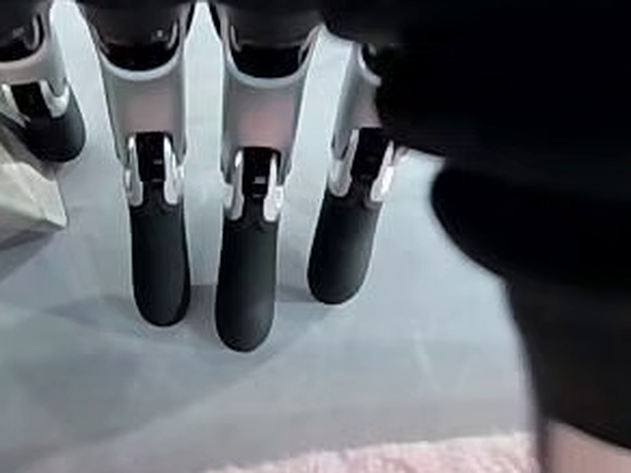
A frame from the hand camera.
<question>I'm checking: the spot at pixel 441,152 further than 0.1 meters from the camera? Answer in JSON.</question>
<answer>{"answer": false}</answer>
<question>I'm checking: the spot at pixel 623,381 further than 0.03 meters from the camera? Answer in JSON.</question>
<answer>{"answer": true}</answer>
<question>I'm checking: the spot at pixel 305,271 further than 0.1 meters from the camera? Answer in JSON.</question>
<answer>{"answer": true}</answer>
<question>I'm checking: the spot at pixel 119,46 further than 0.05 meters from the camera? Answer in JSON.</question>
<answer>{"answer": true}</answer>
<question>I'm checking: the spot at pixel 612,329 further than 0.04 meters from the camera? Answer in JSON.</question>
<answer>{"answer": true}</answer>
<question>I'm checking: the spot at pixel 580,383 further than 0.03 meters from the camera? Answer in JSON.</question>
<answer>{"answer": true}</answer>
